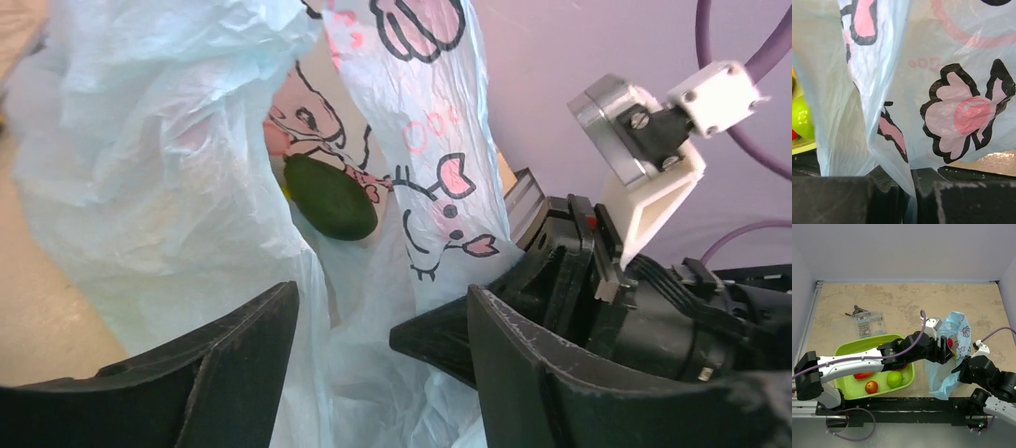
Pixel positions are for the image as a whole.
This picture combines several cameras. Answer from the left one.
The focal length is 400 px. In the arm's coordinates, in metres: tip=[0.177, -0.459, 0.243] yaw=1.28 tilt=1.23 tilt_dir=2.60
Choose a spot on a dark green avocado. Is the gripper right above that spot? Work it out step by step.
Dark green avocado: pixel (332, 199)
Spot straight below the gripper: (231, 326)
Gap right in the picture: about 0.061 m
Gap up in the picture: about 0.110 m
Picture right, in the arm's axes = (cos(yaw), sin(yaw)) = (cos(1.28), sin(1.28)) = (0.287, 0.958)
Picture up, in the arm's axes = (-sin(yaw), cos(yaw)) = (-0.958, 0.287)
Move = gap right * picture right + gap up * picture up = 0.061 * (0.287, 0.958) + 0.110 * (-0.958, 0.287) = (-0.088, 0.090) m
Target = tip + move = (0.177, -0.459) + (-0.088, 0.090) = (0.089, -0.369) m
Length of the move = sqrt((-0.088)^2 + 0.090^2) = 0.126 m
Lined up (within 0.02 m)? 0.126 >= 0.02, so no
